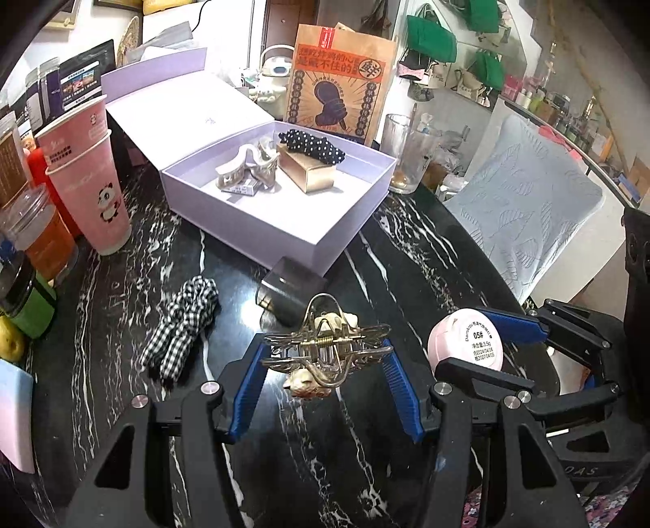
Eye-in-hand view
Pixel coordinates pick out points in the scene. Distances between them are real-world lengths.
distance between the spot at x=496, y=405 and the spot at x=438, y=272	219 millimeters
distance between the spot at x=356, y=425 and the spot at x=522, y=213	797 millimeters
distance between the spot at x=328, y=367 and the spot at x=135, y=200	368 millimeters
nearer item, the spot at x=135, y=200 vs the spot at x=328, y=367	The spot at x=328, y=367
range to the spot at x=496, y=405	64 millimeters
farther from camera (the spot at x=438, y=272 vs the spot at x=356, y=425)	The spot at x=438, y=272
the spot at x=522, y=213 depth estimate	586 millimeters
